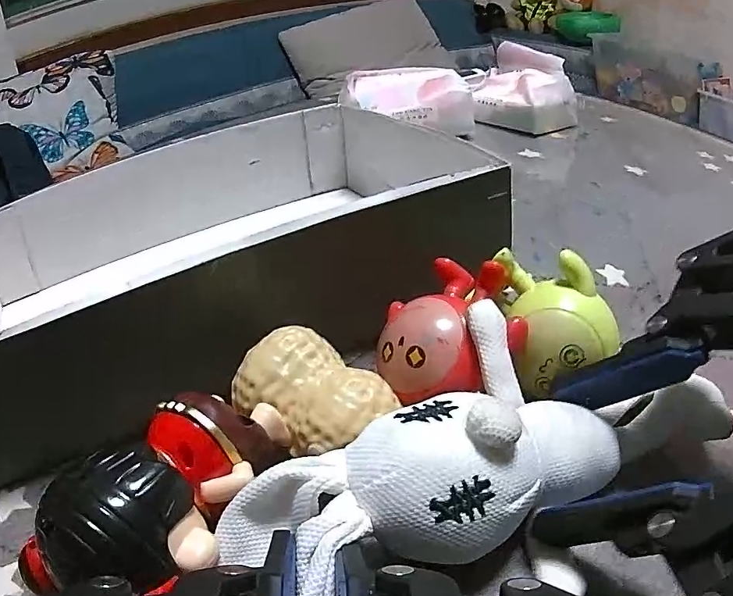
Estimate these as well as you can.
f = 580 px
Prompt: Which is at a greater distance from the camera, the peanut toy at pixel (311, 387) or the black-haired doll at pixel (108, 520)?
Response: The peanut toy

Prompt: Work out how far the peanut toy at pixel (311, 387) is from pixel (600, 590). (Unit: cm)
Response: 11.5 cm

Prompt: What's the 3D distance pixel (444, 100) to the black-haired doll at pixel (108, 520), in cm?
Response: 45.7 cm

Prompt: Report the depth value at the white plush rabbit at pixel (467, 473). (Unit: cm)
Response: 13.8 cm

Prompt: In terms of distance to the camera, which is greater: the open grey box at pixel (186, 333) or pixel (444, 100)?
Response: Pixel (444, 100)

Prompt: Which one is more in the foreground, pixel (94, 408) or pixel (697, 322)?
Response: Pixel (697, 322)

